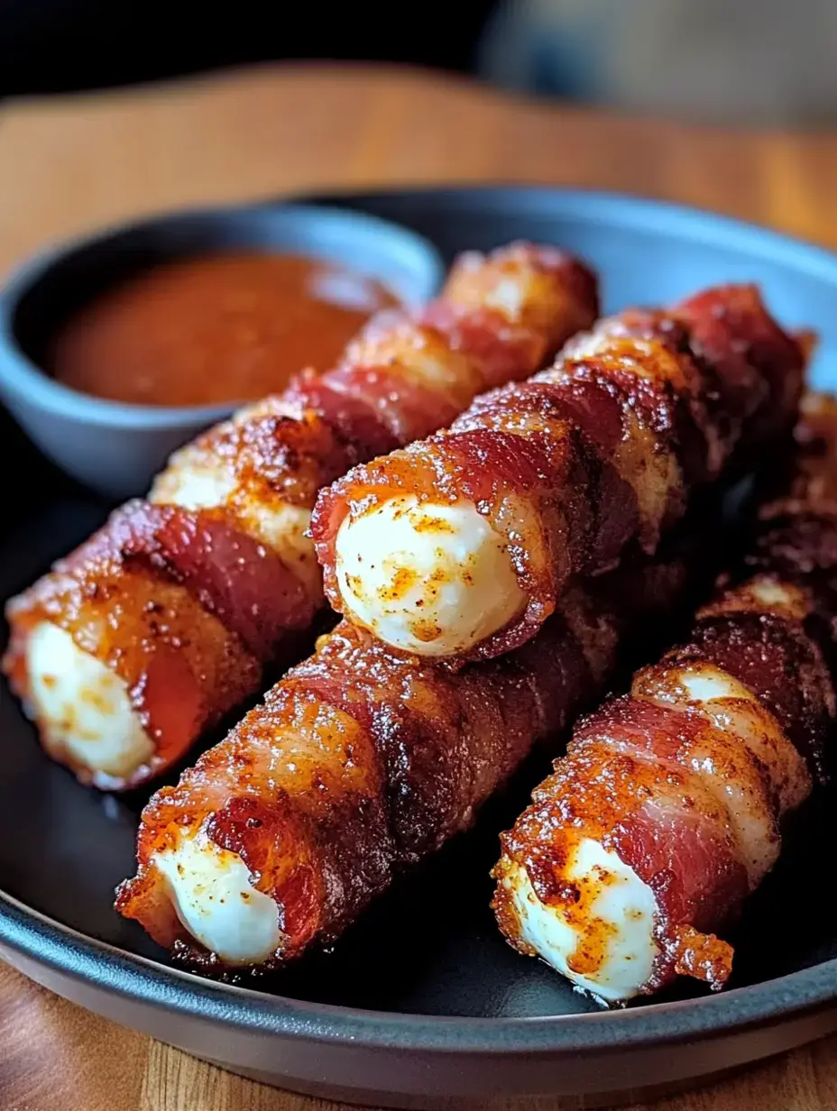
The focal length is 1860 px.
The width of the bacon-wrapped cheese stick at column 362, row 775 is 2.8 cm.
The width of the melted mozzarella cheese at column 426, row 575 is 2.4 cm.
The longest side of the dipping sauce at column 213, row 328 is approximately 6.5 cm.
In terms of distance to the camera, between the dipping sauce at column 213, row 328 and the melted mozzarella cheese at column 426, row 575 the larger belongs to the dipping sauce.
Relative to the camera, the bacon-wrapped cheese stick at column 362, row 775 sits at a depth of 23.2 cm.
